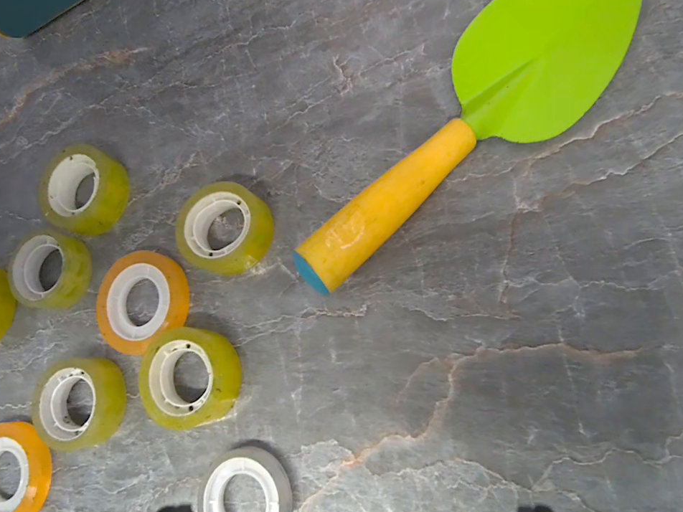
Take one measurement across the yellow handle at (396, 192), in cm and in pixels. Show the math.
True size ~ 10.4 cm
Endpoints: (305, 279), (468, 125)
Size in the image = sqrt((468 - 305)**2 + (279 - 125)**2) = 224 px
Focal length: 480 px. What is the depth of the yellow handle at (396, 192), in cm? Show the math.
Distance = focal length * true size / size in the image = 480 * 10.4 / 224 = 22.3 cm
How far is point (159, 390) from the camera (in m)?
0.247
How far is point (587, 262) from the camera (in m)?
0.222
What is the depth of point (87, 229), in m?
0.283
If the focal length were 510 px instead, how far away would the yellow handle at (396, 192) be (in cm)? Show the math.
Distance = focal length * true size / size in the image = 510 * 10.4 / 224 = 23.7 cm
